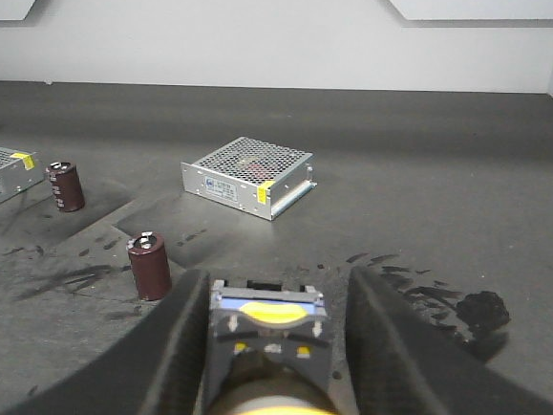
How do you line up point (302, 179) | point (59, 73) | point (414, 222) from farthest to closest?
1. point (59, 73)
2. point (302, 179)
3. point (414, 222)

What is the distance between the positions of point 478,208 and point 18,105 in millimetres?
802

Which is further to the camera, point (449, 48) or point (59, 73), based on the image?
point (59, 73)

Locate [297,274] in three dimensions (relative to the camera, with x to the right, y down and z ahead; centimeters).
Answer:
(1.9, 6.1, 43.3)

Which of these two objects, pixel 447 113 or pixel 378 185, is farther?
pixel 447 113

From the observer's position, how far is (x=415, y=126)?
2.391 feet

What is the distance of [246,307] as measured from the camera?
0.103m

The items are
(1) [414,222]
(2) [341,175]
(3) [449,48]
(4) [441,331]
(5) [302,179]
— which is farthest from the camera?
(3) [449,48]

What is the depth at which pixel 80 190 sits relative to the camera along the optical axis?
1.782 ft

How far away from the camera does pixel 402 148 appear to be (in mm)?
658

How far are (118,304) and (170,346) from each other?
13.82 inches

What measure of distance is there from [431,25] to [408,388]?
851 millimetres

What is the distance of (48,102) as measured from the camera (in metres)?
0.886

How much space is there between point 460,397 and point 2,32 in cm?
115.1

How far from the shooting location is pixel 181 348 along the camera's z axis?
0.088 metres

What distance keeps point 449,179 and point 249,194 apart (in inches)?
9.79

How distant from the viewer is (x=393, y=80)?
878 mm

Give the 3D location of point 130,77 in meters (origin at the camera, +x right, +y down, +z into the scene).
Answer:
(-0.303, -0.269, 0.977)

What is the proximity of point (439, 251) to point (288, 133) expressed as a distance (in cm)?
33.8

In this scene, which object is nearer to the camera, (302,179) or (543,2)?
(302,179)

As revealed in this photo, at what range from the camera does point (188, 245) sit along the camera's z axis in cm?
48.0

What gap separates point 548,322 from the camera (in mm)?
372

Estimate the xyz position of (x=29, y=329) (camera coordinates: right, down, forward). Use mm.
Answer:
(-197, 97, 388)
